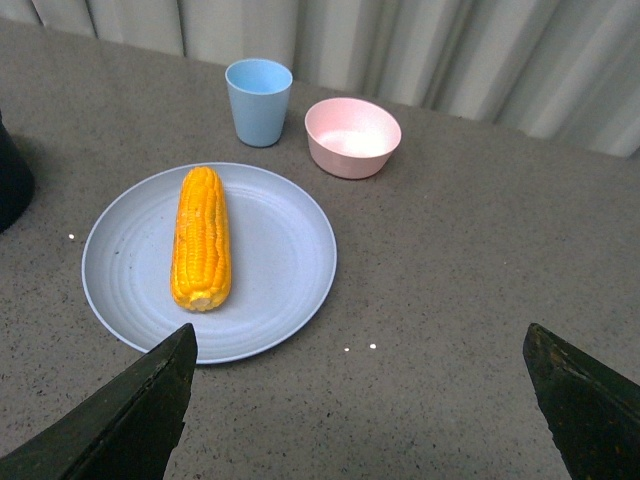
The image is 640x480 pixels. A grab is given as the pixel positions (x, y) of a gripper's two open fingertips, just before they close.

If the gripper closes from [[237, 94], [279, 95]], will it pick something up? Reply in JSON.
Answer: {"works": false, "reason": "too_narrow"}

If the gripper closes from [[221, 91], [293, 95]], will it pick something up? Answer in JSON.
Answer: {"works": true}

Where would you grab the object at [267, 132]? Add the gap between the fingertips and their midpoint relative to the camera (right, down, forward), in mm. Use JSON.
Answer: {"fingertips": [[220, 95], [295, 99]], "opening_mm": 90, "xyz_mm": [-75, -180, 485]}

